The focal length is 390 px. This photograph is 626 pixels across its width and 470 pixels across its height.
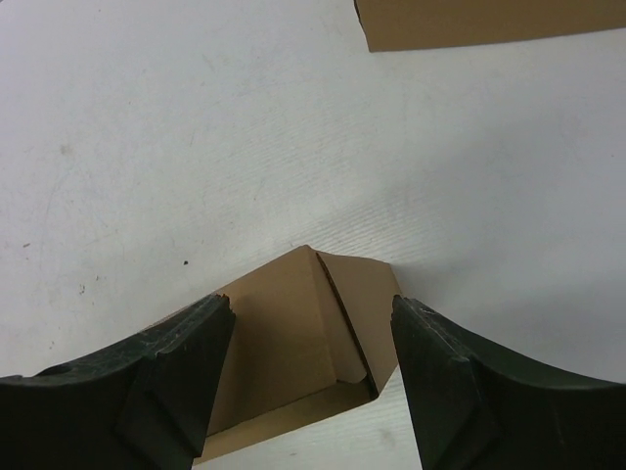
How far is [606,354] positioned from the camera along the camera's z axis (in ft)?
0.88

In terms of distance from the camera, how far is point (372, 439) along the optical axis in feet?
1.04

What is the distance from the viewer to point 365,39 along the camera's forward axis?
0.35 metres

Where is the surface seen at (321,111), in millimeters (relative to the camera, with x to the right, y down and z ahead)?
(10, -114, 359)

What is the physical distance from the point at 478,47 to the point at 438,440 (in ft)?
1.06

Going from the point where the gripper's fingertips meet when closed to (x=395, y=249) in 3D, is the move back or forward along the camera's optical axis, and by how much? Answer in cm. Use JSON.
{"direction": "forward", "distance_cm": 17.6}

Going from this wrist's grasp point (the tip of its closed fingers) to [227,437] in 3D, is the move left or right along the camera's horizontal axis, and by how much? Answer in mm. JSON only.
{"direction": "left", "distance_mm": 29}

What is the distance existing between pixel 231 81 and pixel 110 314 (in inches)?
11.20

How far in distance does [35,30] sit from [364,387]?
62.4 cm

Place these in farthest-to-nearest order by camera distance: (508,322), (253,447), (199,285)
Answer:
(199,285)
(253,447)
(508,322)

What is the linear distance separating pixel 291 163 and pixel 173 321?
27.7 cm

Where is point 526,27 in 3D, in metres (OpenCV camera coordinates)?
(0.165, -0.157, 0.291)

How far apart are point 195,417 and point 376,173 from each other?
270 millimetres

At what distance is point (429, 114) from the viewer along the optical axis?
32.6cm

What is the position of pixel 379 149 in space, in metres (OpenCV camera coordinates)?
(0.060, -0.074, 0.338)

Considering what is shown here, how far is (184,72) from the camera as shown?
0.42 meters

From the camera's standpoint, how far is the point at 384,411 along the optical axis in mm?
316

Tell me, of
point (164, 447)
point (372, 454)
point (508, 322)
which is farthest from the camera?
point (372, 454)

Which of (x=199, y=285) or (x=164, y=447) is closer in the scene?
(x=164, y=447)

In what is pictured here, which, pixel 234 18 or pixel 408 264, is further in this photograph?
pixel 234 18

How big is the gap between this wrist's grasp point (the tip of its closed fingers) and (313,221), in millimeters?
205

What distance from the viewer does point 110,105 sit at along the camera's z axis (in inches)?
17.70

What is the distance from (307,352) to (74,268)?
1.379 feet

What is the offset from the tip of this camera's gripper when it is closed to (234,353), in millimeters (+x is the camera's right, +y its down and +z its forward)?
(-27, 28, 0)

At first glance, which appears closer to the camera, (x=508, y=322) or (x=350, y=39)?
(x=508, y=322)

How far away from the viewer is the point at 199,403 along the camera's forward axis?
0.345 ft

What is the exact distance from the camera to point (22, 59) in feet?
1.67
